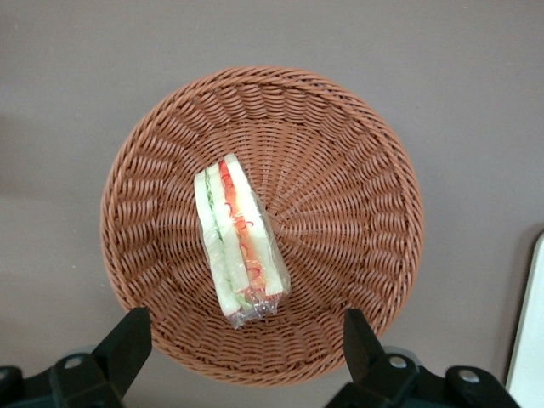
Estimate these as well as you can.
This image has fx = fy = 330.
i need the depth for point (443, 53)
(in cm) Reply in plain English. Seen from the camera, point (443, 53) lies at a depth of 33.9 cm.
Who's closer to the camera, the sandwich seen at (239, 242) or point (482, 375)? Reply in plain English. Measured from the camera, the closer of the sandwich seen at (239, 242) and point (482, 375) is point (482, 375).
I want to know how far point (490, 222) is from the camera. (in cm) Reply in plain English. The distance between the camera and point (490, 222) comes out to 35.2 cm.
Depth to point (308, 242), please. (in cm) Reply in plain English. The camera sees point (308, 242) at a depth of 33.8 cm.
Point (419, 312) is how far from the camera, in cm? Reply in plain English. The camera is separated from point (419, 312) by 35.8 cm.
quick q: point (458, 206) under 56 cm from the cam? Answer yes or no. yes
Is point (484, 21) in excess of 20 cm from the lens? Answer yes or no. yes
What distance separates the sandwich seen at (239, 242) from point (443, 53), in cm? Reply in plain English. In the real scene, the sandwich seen at (239, 242) and point (443, 53) are separated by 28.9 cm, point to point.
